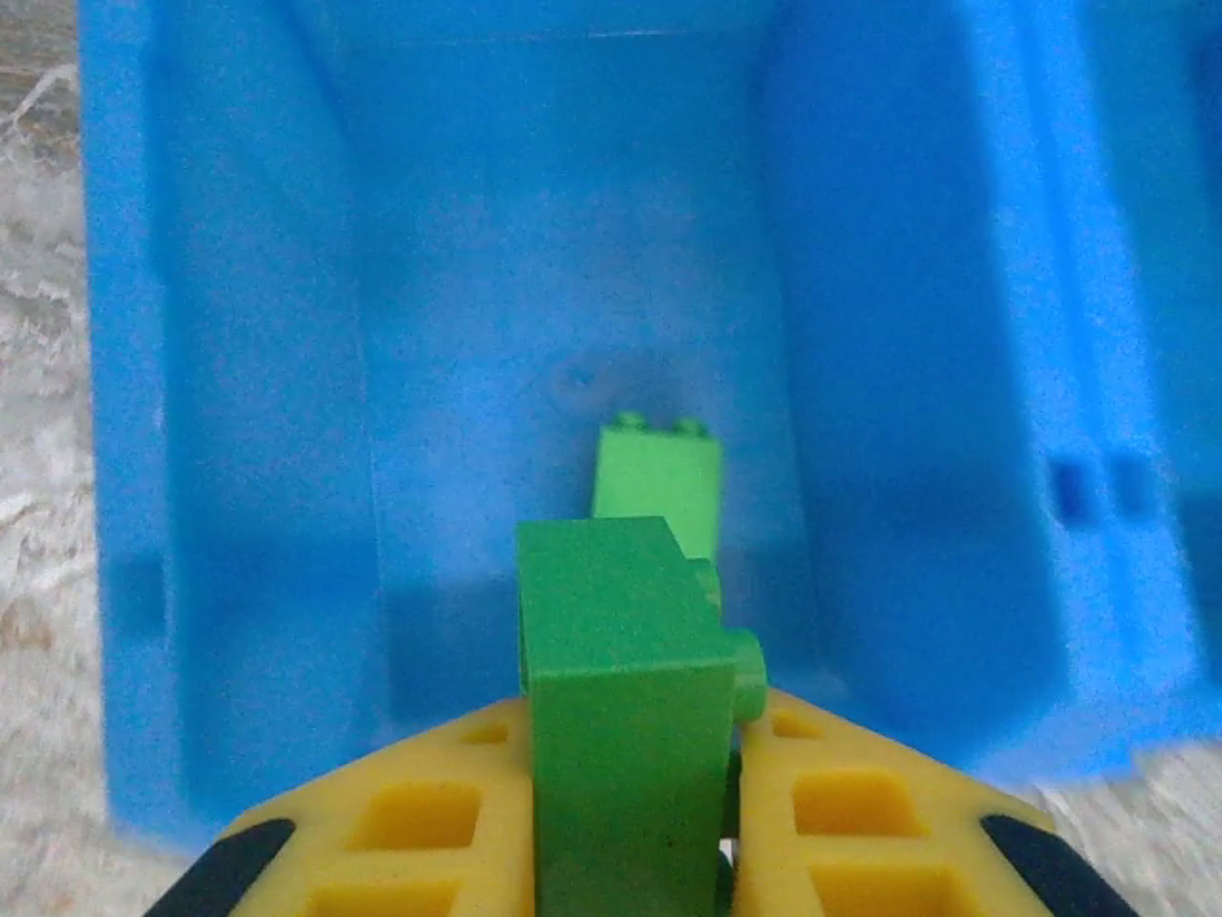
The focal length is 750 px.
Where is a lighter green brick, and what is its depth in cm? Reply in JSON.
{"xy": [659, 478], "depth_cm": 19.0}
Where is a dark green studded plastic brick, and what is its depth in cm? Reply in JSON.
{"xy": [621, 650], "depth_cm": 6.9}
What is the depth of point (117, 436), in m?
0.107
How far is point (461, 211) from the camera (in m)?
0.227
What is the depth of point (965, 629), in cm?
14.2
